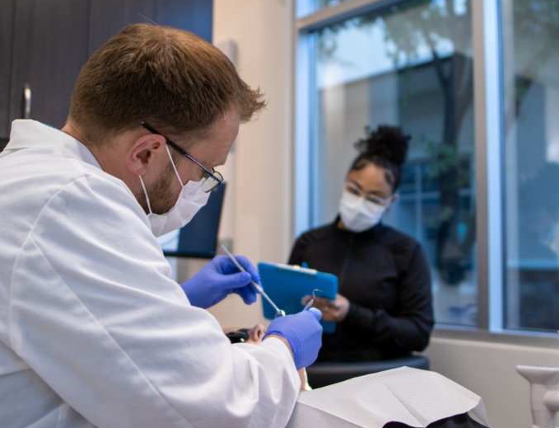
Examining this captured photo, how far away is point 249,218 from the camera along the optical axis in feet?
9.06

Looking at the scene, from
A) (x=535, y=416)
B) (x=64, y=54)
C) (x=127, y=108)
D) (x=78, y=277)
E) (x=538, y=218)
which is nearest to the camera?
(x=78, y=277)

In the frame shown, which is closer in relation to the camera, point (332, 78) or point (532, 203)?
point (532, 203)

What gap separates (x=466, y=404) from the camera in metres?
0.97

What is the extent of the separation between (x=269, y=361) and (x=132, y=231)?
0.96 ft

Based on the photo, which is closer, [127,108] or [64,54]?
[127,108]

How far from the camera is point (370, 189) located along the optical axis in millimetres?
2054

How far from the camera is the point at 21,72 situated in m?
1.71

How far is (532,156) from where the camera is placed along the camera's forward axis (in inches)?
87.1

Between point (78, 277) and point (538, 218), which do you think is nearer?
point (78, 277)

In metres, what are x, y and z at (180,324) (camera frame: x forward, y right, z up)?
(0.73, -0.14, -0.15)

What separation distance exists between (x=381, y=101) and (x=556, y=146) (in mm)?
938

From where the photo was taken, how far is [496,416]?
1.55 m

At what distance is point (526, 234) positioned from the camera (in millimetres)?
2208

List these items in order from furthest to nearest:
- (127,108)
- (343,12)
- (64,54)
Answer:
(343,12) → (64,54) → (127,108)

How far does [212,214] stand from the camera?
7.76ft

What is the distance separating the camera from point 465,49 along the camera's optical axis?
2446mm

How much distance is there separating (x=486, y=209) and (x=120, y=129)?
1636 mm

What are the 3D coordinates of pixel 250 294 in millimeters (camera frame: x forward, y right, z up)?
(1395, -76, -212)

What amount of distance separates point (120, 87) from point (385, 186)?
54.1 inches

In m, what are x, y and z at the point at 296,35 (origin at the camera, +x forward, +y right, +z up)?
(2.83, 0.09, 0.95)

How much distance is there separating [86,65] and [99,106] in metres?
0.10

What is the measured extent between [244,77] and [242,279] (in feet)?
5.74
